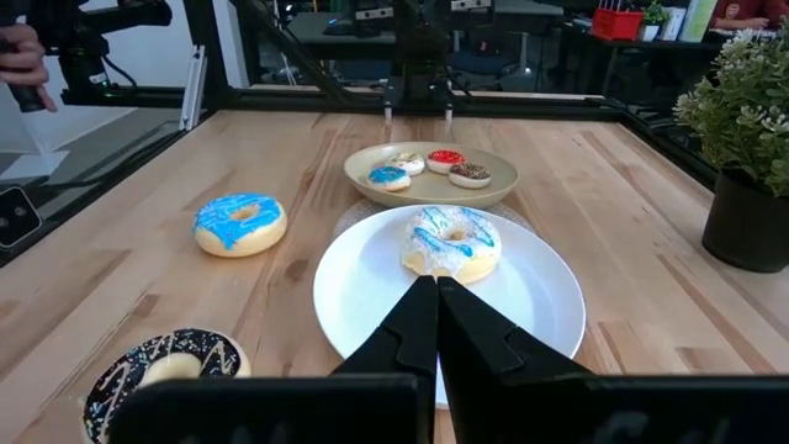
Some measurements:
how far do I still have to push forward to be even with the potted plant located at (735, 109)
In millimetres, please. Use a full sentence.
Along the gripper's pointing direction, the potted plant located at (735, 109) lies ahead of the fingertips by 228 mm.
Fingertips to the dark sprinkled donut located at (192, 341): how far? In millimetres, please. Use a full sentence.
From the fingertips, the distance to the dark sprinkled donut located at (192, 341) comes to 197 mm.
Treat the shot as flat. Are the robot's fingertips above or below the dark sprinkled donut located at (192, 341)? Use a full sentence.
In the shot, the robot's fingertips are above the dark sprinkled donut located at (192, 341).
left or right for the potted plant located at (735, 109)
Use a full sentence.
With the gripper as reference, the potted plant located at (735, 109) sits to the right.
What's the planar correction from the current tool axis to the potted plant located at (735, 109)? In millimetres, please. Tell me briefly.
Shift 250 mm right and 30 mm up.
